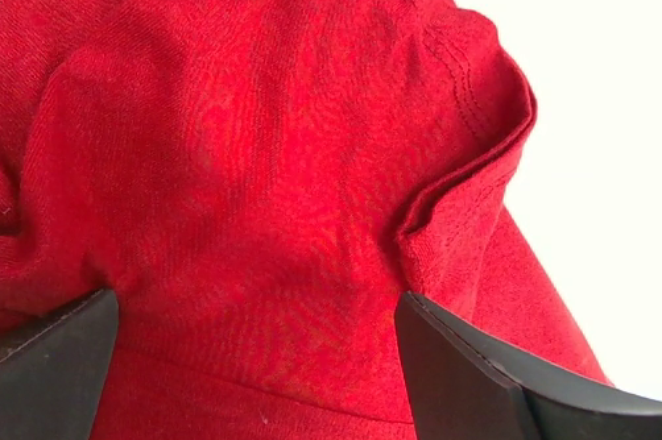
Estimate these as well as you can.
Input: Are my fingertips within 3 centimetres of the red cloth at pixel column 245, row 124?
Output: no
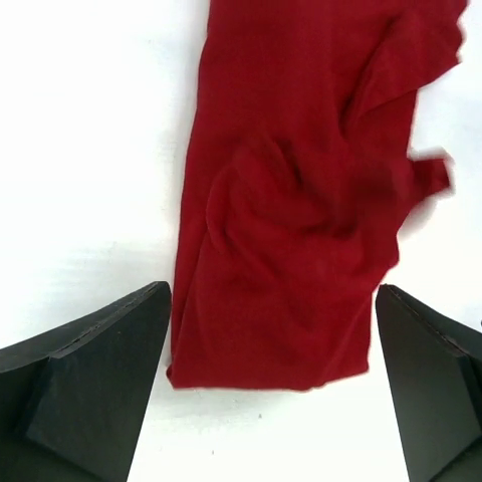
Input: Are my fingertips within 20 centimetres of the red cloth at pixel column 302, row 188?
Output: yes
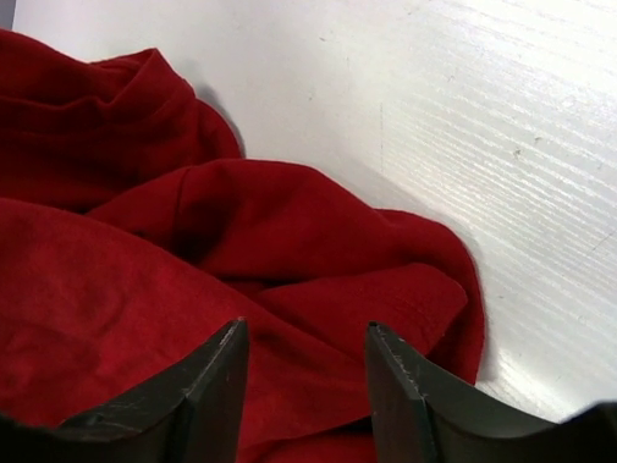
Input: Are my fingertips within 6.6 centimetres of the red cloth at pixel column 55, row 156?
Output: no
